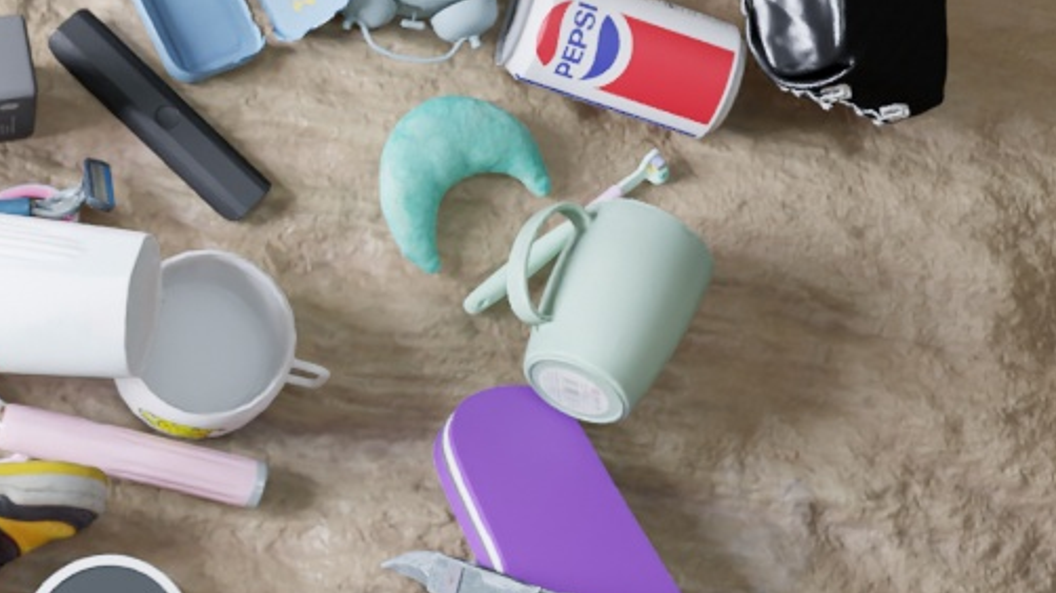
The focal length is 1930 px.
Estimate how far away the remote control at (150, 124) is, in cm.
107.2
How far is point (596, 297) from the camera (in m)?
1.013
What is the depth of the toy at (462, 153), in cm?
109.9
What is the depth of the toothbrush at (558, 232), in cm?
111.3
